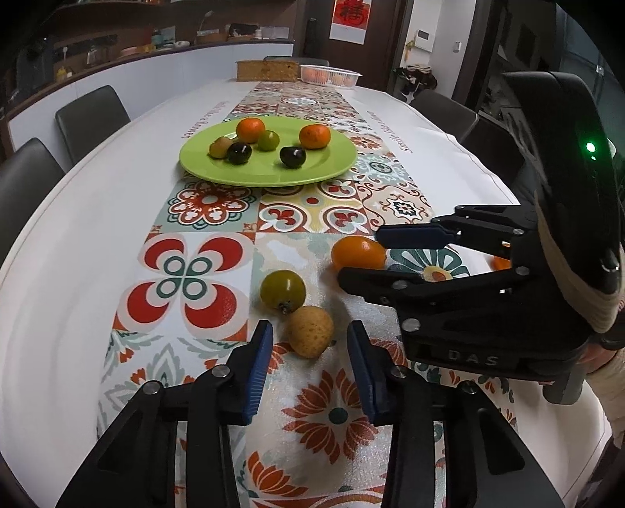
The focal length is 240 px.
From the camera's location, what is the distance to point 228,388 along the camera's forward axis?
0.234ft

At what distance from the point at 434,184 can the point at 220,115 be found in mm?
416

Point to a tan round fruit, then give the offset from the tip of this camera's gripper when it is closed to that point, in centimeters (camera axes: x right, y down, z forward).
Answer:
[311,331], offset (0.1, -0.1, -1.2)

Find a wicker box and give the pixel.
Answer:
(268, 70)

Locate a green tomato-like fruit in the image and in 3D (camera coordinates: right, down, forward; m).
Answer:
[282,290], at (-0.015, 0.014, 0.131)

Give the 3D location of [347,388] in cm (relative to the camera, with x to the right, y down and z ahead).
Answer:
(2.1, 6.8, 12.0)

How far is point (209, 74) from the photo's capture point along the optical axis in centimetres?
129.3

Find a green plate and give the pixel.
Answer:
(274, 174)

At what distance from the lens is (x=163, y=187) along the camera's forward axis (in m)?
0.218

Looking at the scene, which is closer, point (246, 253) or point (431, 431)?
point (431, 431)

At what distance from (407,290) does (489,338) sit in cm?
4.5

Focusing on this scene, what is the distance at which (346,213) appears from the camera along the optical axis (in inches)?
8.45

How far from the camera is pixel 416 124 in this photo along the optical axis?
0.537m

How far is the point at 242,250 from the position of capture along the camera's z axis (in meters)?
0.173

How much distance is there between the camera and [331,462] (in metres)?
0.092

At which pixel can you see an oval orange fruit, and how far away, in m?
(358, 253), 0.150 m

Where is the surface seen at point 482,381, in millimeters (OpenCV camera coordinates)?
(122, 82, 123)

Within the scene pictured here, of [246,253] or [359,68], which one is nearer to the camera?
[246,253]

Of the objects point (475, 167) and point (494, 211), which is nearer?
point (494, 211)

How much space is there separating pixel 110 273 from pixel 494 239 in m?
0.275

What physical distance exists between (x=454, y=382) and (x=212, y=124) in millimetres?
485

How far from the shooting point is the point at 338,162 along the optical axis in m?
0.249
